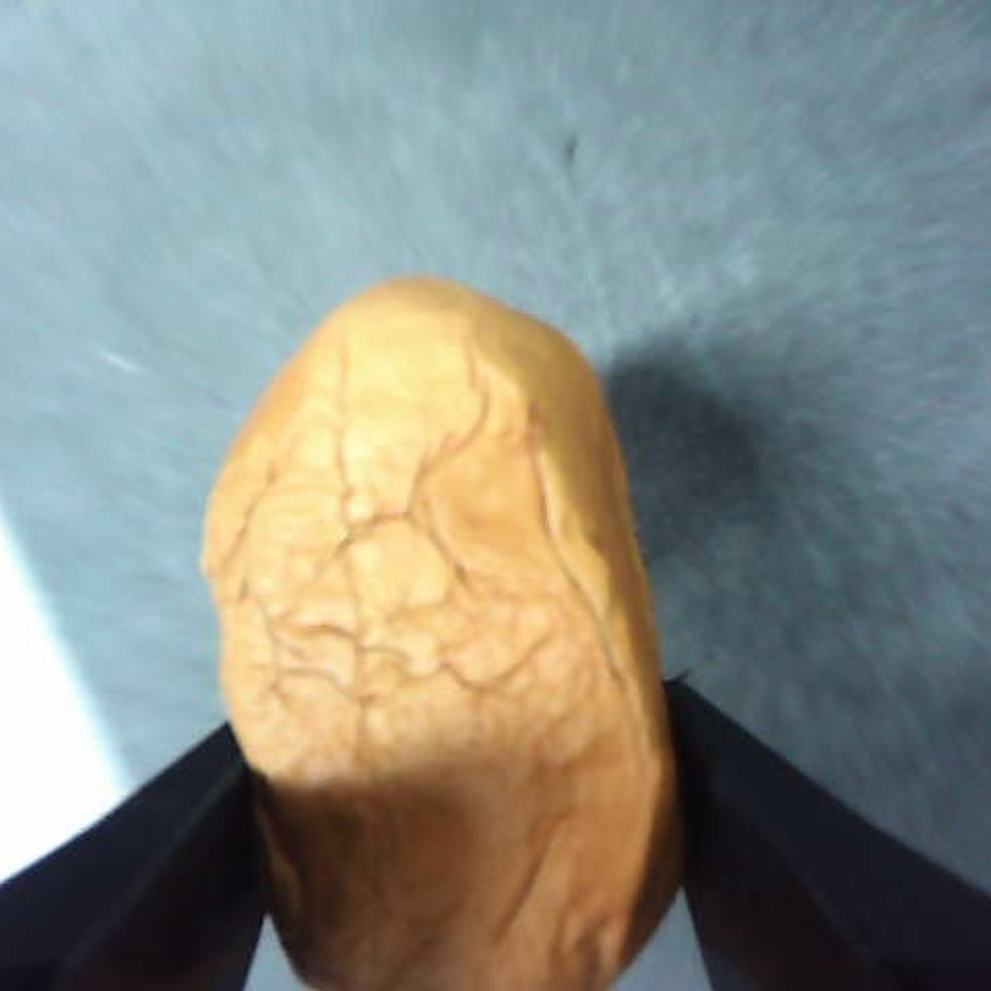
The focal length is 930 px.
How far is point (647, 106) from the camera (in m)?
0.17
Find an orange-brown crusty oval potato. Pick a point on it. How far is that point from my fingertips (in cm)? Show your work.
Where the fingertips would meet: at (480, 715), depth ≈ 12.3 cm
Orange-brown crusty oval potato: at (426, 572), depth ≈ 9.4 cm
Forward = object depth - fingertip depth = 9.4 - 12.3 = -2.9 cm
Right of the fingertips ≈ -0.6 cm
Down from the fingertips ≈ -2.1 cm
Distance = sqrt(forward^2 + right^2 + down^2) = sqrt((-2.9)^2 + (-0.6)^2 + (-2.1)^2) = 3.6 cm
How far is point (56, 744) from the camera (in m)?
0.20
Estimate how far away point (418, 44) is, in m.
0.18
